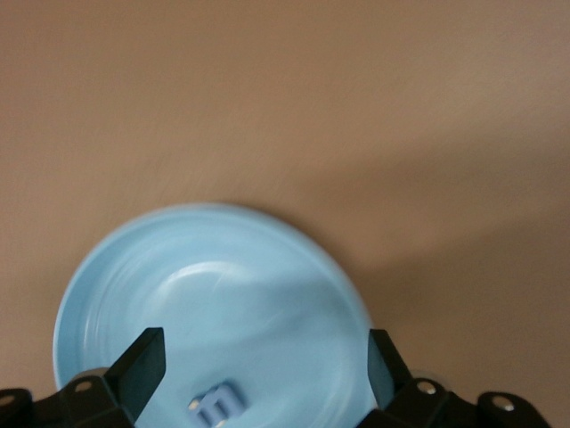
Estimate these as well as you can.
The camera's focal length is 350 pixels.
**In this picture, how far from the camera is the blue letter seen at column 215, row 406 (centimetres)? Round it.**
22 cm

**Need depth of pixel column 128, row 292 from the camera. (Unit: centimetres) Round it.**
23 cm

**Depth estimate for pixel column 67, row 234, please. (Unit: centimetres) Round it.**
23 cm

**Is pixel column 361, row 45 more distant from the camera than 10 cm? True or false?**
True

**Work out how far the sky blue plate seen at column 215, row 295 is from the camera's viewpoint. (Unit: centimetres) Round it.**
22 cm

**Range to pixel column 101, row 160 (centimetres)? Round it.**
23 cm

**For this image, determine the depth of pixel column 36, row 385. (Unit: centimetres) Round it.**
25 cm

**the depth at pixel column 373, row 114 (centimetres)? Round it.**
21 cm

